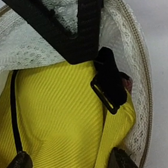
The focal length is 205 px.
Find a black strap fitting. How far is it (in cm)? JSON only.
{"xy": [109, 83], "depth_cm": 10.1}
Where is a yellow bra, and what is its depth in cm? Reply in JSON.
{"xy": [63, 122], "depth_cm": 12.7}
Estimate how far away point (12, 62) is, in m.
0.11
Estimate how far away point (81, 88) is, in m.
0.12
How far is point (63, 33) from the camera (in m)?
0.09
